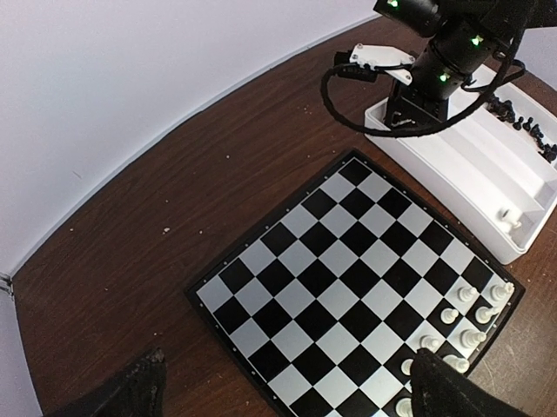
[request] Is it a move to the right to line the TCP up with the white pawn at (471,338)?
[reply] Yes
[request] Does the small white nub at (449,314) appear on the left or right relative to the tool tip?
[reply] Right
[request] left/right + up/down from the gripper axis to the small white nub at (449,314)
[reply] Right 15.6 centimeters, down 10.1 centimeters
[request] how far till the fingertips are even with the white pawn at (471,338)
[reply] 9.9 centimeters
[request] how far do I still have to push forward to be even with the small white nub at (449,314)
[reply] 12.1 centimeters
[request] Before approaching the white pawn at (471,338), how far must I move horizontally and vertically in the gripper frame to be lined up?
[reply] Right 17.8 centimeters, down 11.6 centimeters
